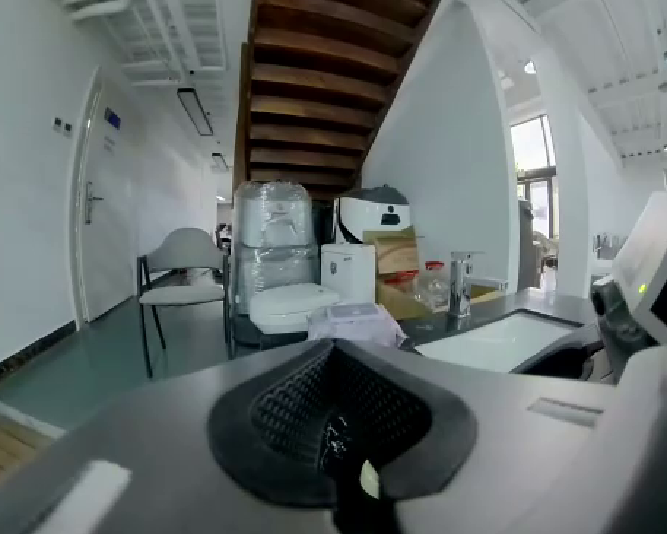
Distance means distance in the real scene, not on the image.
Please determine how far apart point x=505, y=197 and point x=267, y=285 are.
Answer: 1.53 metres or so.
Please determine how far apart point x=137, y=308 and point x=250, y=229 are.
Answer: 1.66 metres or so.
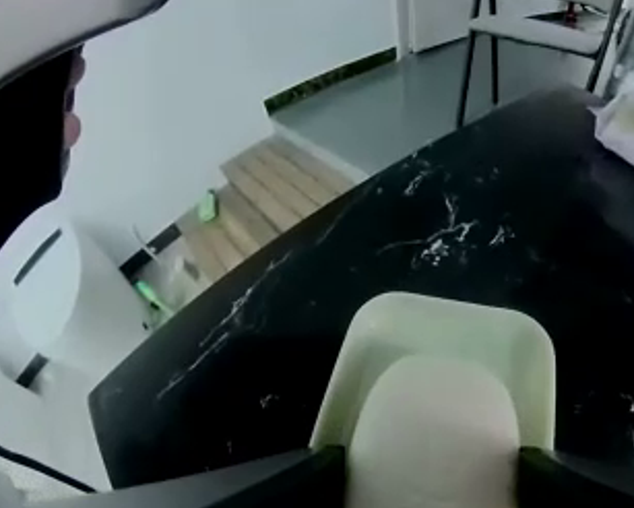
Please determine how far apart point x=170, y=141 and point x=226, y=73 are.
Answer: 0.42 metres or so.
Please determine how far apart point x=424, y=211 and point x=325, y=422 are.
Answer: 0.13 metres or so.
